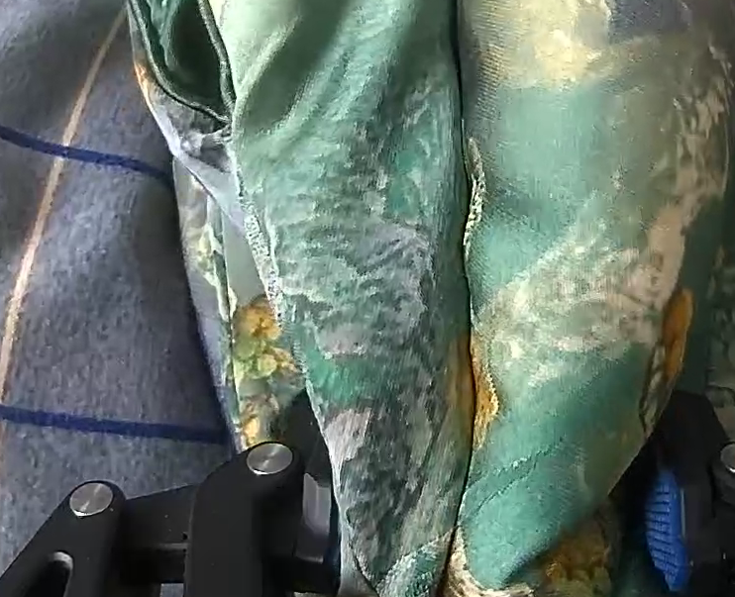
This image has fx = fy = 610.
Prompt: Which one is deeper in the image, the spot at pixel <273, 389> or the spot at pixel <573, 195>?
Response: spot at pixel <273, 389>

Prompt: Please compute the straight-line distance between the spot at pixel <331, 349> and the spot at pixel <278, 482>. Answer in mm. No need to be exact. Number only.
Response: 21

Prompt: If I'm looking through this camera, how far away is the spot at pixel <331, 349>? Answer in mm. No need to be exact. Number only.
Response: 78

